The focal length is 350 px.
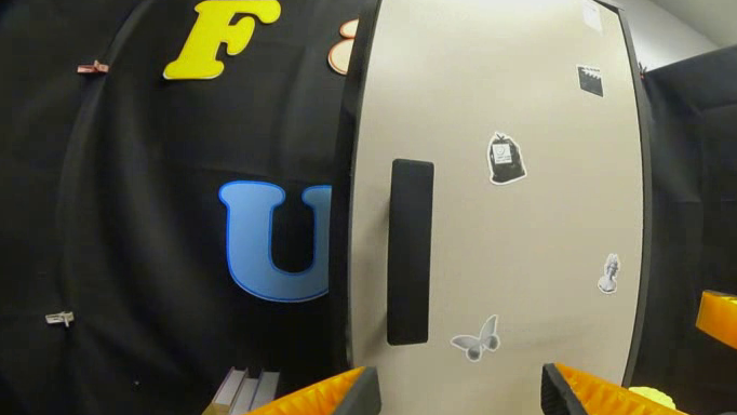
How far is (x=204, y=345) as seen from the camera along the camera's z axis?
72.9 cm

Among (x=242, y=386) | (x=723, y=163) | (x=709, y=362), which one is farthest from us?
(x=723, y=163)

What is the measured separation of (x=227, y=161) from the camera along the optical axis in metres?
0.78

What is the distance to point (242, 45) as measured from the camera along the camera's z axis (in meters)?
0.82

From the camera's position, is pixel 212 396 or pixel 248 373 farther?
pixel 212 396

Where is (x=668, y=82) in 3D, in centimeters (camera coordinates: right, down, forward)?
(123.7, -63.9, 97.0)

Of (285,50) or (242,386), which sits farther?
(285,50)

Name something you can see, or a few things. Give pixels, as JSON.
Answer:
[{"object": "butterfly", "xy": [478, 343]}]

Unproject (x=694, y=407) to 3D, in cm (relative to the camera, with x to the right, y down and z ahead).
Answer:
(116.2, 92.4, 64.7)

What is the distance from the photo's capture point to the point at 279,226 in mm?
783

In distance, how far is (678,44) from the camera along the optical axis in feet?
3.96

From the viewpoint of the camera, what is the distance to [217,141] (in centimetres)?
78.3

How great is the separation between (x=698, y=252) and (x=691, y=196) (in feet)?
0.84

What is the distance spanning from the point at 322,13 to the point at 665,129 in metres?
1.40

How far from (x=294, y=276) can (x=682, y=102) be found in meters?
1.62

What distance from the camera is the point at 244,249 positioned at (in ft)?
2.51

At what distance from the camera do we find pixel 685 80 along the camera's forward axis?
2.899ft

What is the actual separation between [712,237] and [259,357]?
1.54 metres
